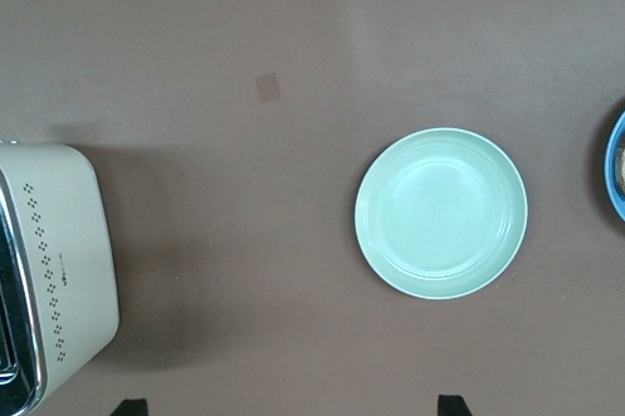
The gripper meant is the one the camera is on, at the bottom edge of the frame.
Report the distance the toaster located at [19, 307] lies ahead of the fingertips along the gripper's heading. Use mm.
around 246 millimetres
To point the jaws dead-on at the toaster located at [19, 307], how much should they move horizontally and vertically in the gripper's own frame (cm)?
left by 25.3 centimetres, then down by 3.0 centimetres
